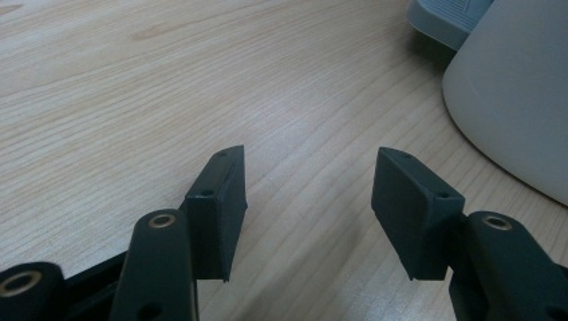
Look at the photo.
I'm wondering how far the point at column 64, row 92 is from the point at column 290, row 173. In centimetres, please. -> 10.8
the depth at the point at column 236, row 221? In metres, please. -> 0.087
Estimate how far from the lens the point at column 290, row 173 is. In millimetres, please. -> 125
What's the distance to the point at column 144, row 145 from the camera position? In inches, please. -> 4.9
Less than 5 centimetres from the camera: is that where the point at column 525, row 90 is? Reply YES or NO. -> NO
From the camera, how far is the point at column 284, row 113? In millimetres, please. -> 141
